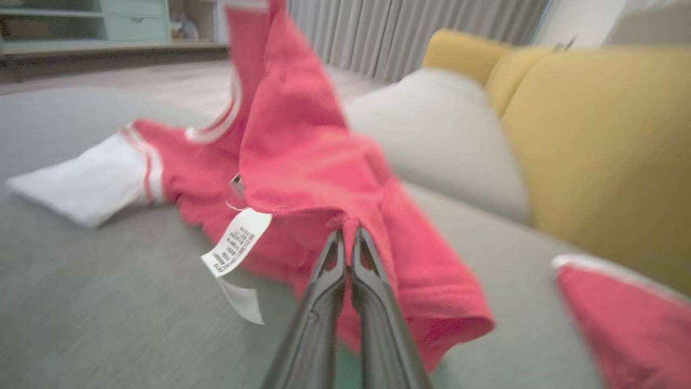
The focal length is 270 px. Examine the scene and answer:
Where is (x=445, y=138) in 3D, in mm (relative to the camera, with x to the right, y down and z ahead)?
(238, -185, 636)

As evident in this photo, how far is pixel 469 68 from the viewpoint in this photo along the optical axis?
88.13 inches

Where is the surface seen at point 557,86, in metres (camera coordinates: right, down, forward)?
(0.629, -0.385, 0.770)

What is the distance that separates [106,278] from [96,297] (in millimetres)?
14

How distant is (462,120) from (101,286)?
909 millimetres

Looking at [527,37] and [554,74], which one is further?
[527,37]

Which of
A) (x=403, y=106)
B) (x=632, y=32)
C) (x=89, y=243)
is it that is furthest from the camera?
(x=632, y=32)

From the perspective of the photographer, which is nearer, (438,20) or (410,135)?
(410,135)

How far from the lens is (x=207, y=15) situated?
2.163 m

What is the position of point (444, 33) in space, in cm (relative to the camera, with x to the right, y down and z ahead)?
(84.8, -157.3, 226.0)

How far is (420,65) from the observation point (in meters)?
3.099

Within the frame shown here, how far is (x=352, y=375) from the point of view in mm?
160

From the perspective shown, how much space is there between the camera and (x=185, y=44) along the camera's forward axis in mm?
2012

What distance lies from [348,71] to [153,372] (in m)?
3.682

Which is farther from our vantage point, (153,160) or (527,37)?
(527,37)

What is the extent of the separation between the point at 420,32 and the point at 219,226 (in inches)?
139.35

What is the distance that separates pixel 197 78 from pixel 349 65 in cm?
207.0

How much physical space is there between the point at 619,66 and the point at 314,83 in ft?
2.270

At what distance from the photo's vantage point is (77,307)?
160 mm

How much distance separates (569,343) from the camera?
0.213m

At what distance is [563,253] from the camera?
13.42 inches

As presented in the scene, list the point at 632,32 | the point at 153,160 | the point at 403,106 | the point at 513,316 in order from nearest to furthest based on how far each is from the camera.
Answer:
the point at 513,316
the point at 153,160
the point at 403,106
the point at 632,32

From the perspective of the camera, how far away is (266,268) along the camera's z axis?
200 millimetres
